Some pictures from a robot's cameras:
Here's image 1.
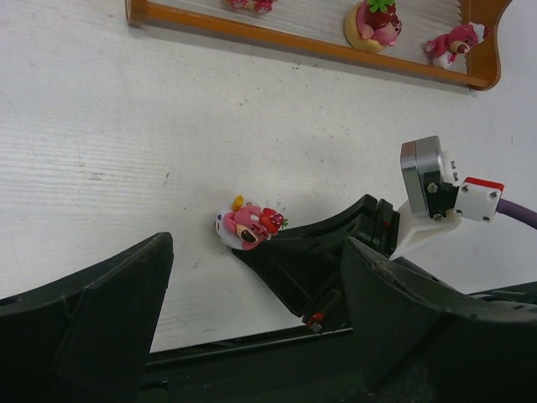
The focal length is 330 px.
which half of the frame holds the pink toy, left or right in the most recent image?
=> right
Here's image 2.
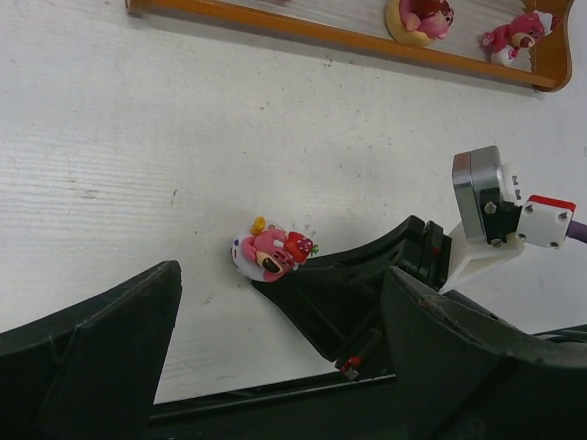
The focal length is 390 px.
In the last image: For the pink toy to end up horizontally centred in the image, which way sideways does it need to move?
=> left
